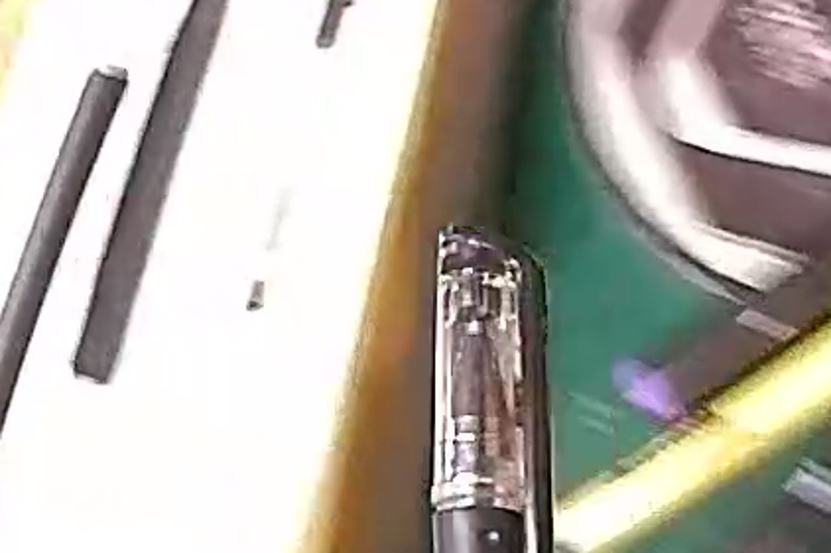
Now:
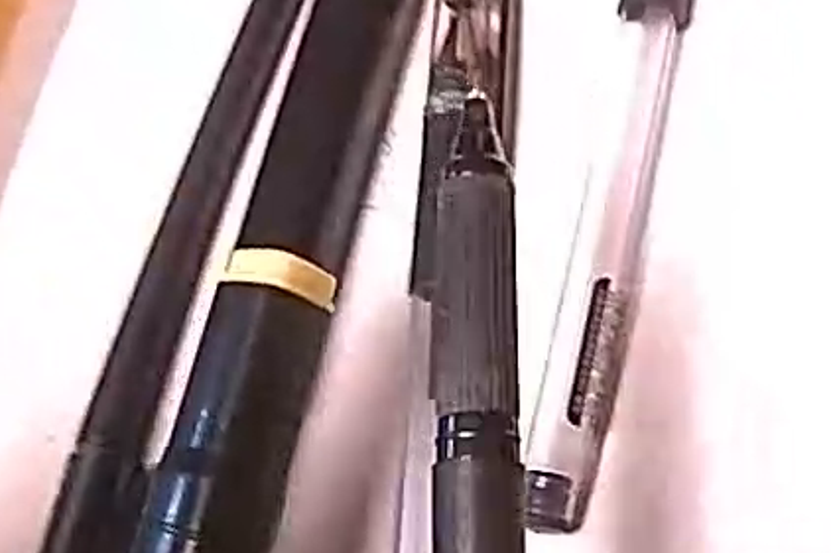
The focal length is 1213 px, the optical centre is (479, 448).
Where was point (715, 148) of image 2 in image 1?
[346, 104]
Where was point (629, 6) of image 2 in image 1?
[306, 42]
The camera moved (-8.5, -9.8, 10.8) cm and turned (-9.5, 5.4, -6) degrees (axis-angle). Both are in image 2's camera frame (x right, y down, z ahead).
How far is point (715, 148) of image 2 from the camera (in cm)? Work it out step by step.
Match in image 1: (346, 104)
Lens distortion: too large to triangulate
Depth by eye: about 17.3 cm
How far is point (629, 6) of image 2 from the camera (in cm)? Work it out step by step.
Match in image 1: (306, 42)
Lens distortion: too large to triangulate
Depth by eye: about 18.1 cm
